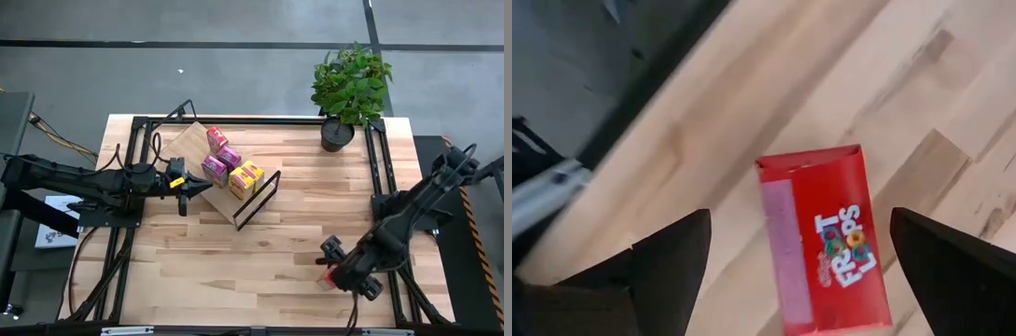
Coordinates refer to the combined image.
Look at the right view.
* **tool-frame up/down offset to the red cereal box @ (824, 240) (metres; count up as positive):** -0.006
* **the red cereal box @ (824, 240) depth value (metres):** 0.107
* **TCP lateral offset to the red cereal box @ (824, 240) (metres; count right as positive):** 0.006
